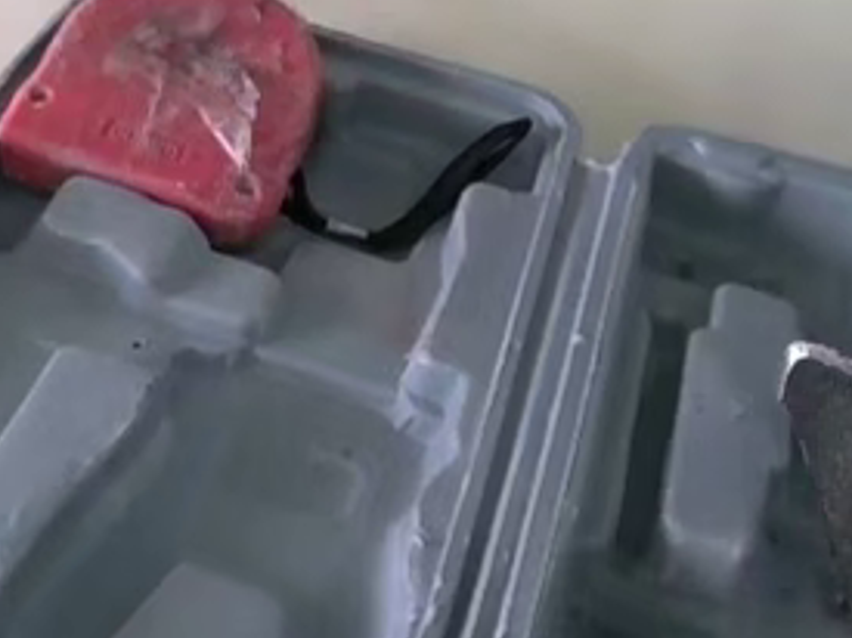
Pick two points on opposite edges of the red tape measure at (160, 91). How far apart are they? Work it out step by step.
True size ≈ 5.9 cm
Edge pixels: (40, 55), (310, 136)
Size in the image = √((310 - 40)² + (136 - 55)²) = 282 px
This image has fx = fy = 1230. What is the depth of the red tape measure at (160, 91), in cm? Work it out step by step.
Distance from the camera = focal length · true size / size in the image = 1230 · 5.9 / 282 = 25.7 cm
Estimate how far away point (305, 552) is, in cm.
20.2
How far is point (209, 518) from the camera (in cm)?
20.5
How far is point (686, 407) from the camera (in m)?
0.21
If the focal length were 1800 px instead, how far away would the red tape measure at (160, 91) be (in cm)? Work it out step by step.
Distance from the camera = focal length · true size / size in the image = 1800 · 5.9 / 282 = 37.7 cm
